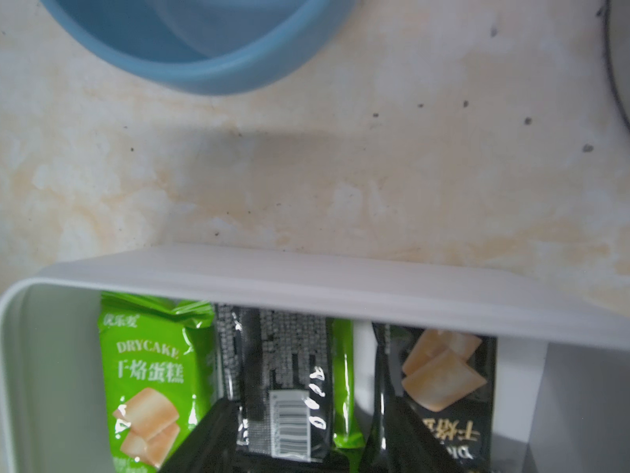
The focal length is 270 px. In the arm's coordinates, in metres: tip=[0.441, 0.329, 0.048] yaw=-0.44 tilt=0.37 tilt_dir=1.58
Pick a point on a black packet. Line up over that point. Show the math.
Black packet: at (287, 368)
Going straight down, the gripper lands at: (314, 393)
Gap right in the image: about -0.011 m
Gap up in the image: about 0.008 m
Image right, in the arm's axes = (cos(yaw), sin(yaw)) = (cos(-0.44), sin(-0.44)) = (0.905, -0.426)
Image up, in the arm's axes = (-sin(yaw), cos(yaw)) = (0.426, 0.905)
Move = gap right * image right + gap up * image up = -0.011 * (0.905, -0.426) + 0.008 * (0.426, 0.905) = (-0.007, 0.012) m
New position = tip + move = (0.441, 0.329) + (-0.007, 0.012) = (0.434, 0.341) m
Distance to move = sqrt((-0.007)^2 + 0.012^2) = 0.014 m
Already lined up (within 0.02 m)? 0.014 < 0.02, so yes
